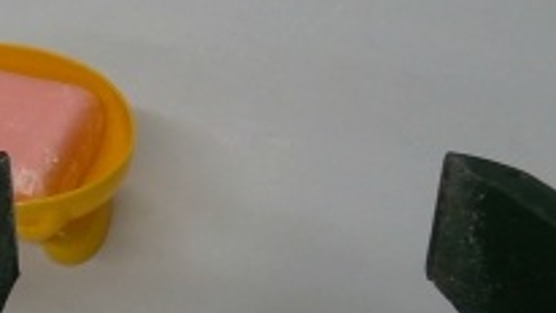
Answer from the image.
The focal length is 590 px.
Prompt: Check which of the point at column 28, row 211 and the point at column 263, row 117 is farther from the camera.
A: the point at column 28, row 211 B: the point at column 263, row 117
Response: B: the point at column 263, row 117

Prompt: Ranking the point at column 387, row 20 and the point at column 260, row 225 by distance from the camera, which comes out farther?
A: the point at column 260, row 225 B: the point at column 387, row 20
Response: B: the point at column 387, row 20

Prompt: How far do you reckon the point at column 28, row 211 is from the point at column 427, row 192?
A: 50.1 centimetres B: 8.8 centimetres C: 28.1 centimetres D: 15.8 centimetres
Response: D: 15.8 centimetres

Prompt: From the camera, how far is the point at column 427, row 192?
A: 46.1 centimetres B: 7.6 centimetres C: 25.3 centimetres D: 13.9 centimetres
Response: C: 25.3 centimetres

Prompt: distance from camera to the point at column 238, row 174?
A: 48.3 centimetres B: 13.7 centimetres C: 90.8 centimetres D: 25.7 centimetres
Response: D: 25.7 centimetres

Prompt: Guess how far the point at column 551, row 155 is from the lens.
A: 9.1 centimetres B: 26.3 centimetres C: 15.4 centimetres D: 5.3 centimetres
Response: B: 26.3 centimetres

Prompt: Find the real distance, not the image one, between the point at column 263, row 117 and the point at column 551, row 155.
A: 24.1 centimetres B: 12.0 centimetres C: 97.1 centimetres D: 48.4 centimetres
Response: B: 12.0 centimetres

